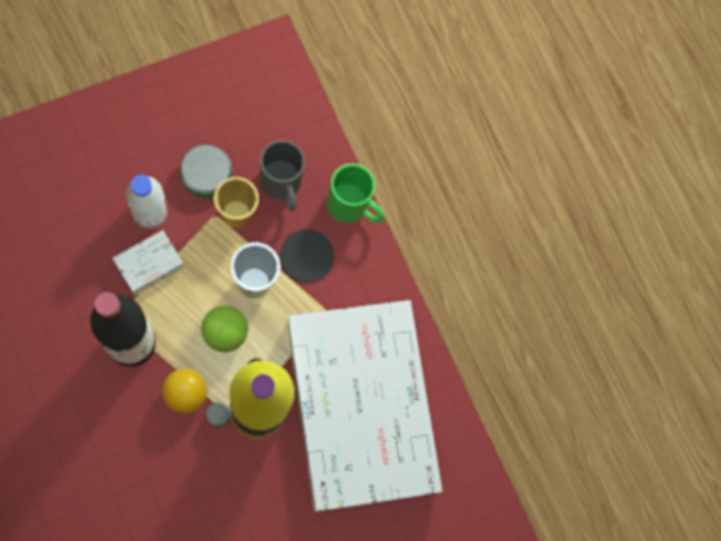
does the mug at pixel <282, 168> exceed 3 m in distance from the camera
Nope.
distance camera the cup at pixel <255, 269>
1.57 m.
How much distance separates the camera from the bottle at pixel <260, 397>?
1.23 m.
